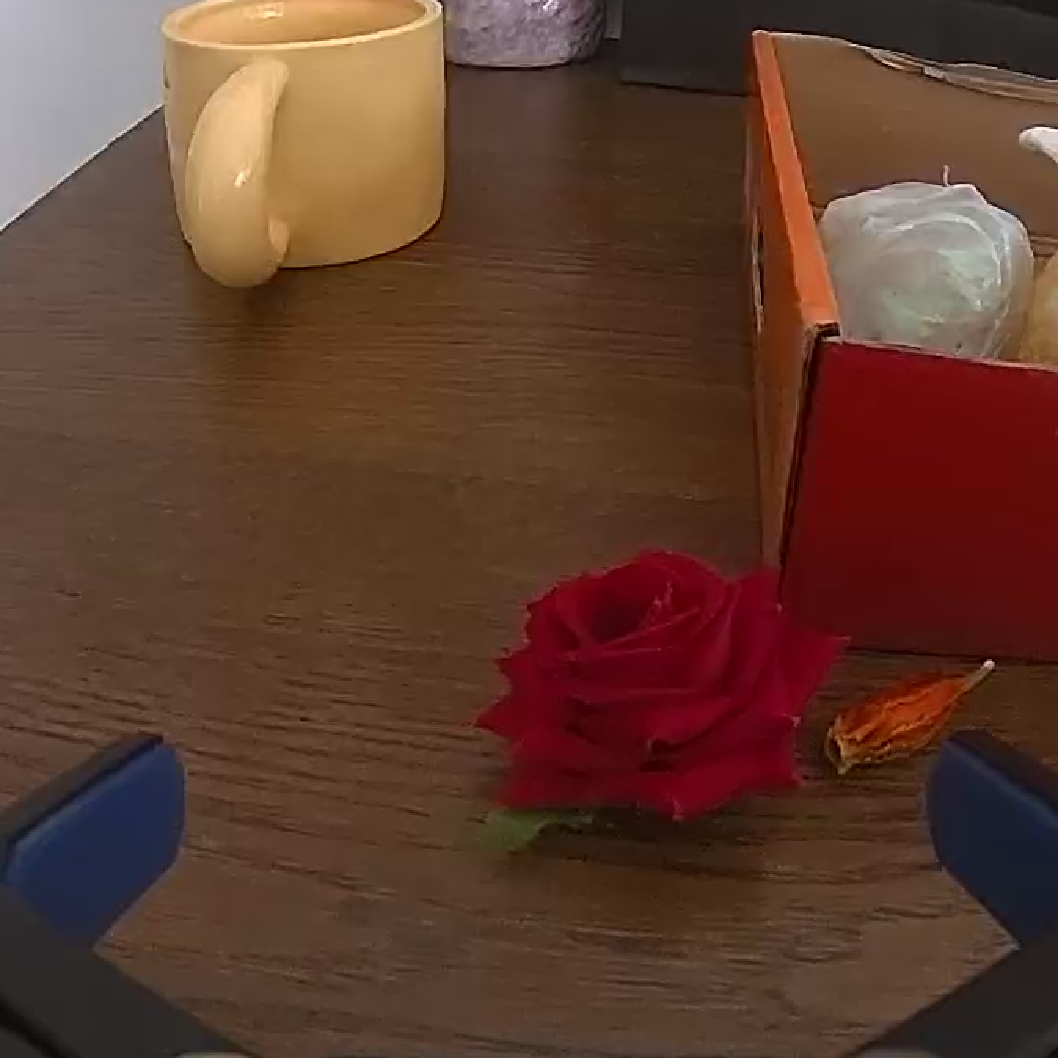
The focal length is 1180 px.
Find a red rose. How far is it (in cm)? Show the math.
Pixel: (664, 683)
Edges: (505, 675), (812, 694)
Span in pixels = √((812 - 505)² + (694 - 675)²) = 308 px
Real span ≈ 5.1 cm
Depth = focal length × real span / span in pixels = 1180 × 5.1 / 308 = 19.5 cm
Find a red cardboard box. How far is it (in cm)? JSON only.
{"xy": [944, 506], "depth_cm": 20.6}
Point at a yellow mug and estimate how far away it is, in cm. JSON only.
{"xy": [299, 96], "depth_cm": 33.6}
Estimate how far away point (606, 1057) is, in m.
0.157
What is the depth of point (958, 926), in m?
0.176
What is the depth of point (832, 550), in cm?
21.5
